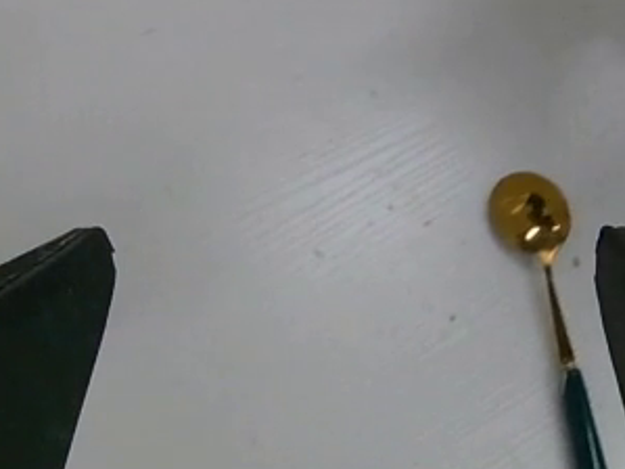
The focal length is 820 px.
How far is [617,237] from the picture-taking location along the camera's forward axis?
137mm

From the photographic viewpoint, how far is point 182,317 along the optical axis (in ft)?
1.319

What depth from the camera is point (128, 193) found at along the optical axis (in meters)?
0.414

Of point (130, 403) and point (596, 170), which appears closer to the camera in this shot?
point (130, 403)

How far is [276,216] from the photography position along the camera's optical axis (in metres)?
0.413

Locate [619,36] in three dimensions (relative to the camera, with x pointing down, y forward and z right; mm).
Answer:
(-110, 435, 171)

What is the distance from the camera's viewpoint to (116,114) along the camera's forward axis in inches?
16.60

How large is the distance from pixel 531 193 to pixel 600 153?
46 mm

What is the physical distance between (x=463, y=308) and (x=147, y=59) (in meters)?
0.206

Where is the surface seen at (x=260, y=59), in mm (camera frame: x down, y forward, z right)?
(-92, 429, -27)

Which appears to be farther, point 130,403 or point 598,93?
point 598,93

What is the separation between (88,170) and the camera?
0.416 metres

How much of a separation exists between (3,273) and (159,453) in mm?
284

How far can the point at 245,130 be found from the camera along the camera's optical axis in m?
0.421

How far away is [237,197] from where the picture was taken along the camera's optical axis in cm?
41.4

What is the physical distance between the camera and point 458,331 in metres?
0.403

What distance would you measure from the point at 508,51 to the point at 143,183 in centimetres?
20.5

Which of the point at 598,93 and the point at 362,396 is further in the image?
the point at 598,93

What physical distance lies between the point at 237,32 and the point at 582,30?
0.621 ft

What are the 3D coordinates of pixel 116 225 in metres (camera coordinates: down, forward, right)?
(-0.005, 0.410, -0.095)

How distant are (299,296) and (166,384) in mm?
74
